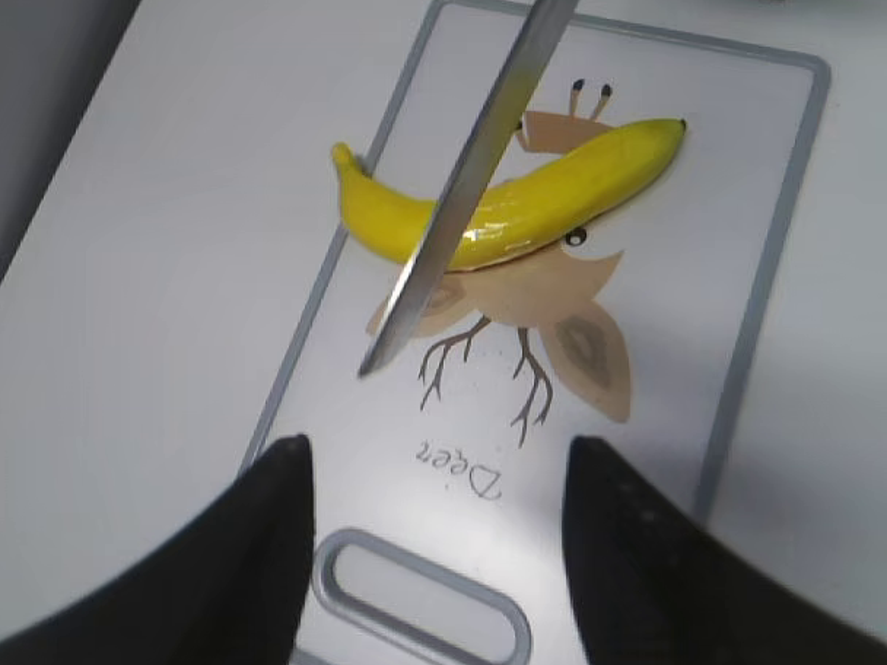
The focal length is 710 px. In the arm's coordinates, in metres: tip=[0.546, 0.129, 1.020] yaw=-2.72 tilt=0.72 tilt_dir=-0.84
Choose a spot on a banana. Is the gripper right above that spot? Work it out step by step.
Banana: pixel (525, 213)
Spot straight below the gripper: (559, 524)
Offset right in the image ≈ -0.006 m
Offset up in the image ≈ 0.142 m
Image right, in the arm's axes = (cos(yaw), sin(yaw)) = (cos(-2.72), sin(-2.72)) = (-0.912, -0.409)
Image up, in the arm's axes = (-sin(yaw), cos(yaw)) = (0.409, -0.912)
Move = offset right · image right + offset up · image up = -0.006 · (-0.912, -0.409) + 0.142 · (0.409, -0.912) = (0.064, -0.127) m
Target = tip + move = (0.546, 0.129) + (0.064, -0.127) = (0.610, 0.002) m
Distance to move = √(0.064² + (-0.127)²) = 0.142 m
Lined up (within 0.02 m)? 0.142 ≥ 0.02, so no
